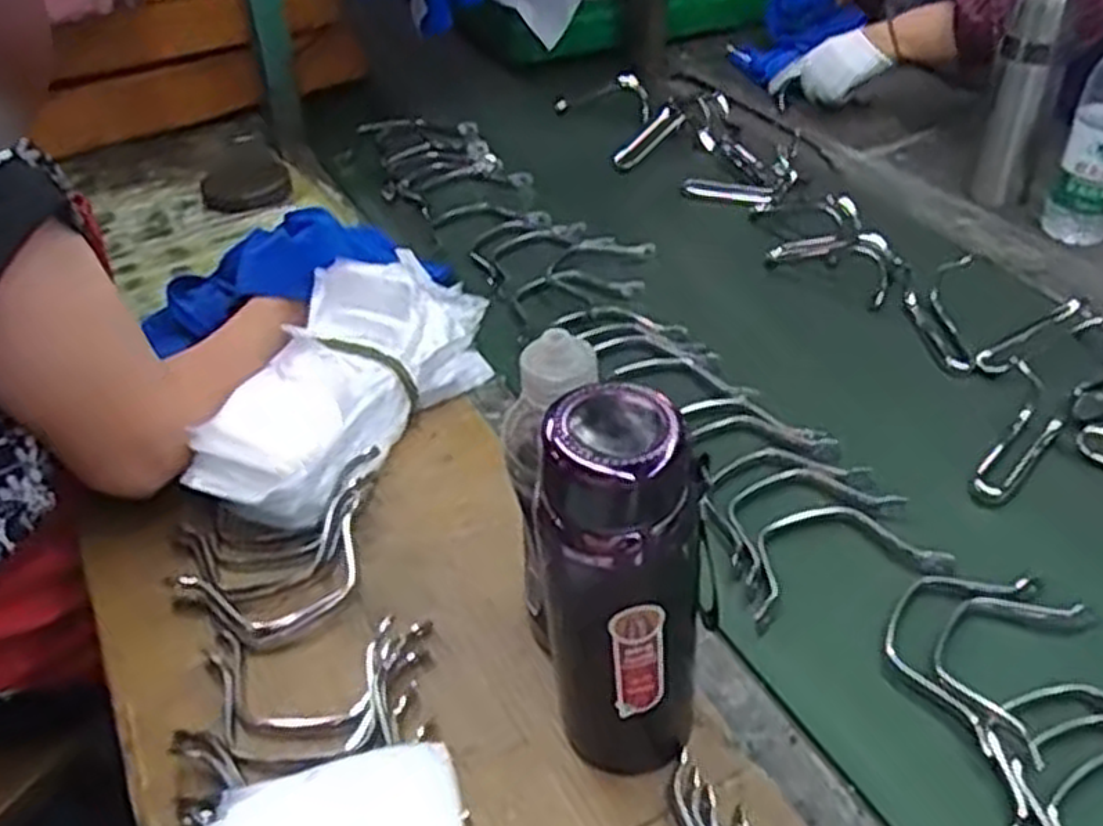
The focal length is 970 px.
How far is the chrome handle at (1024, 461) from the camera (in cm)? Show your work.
Endpoints: (1056, 415), (986, 506)
Real span ≈ 8.6 cm
Apparent span = sqrt((1056 - 986)^2 + (506 - 415)^2) = 115 px
Depth = focal length * real span / apparent span = 970 * 8.6 / 115 = 72.5 cm
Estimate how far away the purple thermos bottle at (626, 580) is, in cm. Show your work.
Endpoints: (616, 381), (616, 773)
Real span ≈ 20.1 cm
Apparent span = 773 - 381 = 392 px
Depth = focal length * real span / apparent span = 970 * 20.1 / 392 = 49.7 cm
